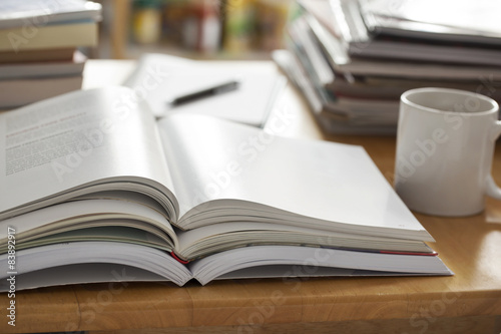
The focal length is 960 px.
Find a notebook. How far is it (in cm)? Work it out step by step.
Location: (204, 76)
Edge pixels: (126, 80), (279, 94)
Apparent span = sqrt((279 - 126)**2 + (94 - 80)**2) = 154 px
Real span ~ 21.1 cm
Depth = focal length * real span / apparent span = 960 * 21.1 / 154 = 131.5 cm
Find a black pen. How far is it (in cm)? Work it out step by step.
Location: (205, 93)
Edge pixels: (168, 102), (238, 83)
Apparent span = sqrt((238 - 168)**2 + (102 - 83)**2) = 73 px
Real span ~ 9.9 cm
Depth = focal length * real span / apparent span = 960 * 9.9 / 73 = 130.2 cm
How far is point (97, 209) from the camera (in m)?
0.88
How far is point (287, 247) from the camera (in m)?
0.92
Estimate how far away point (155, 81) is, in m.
1.32
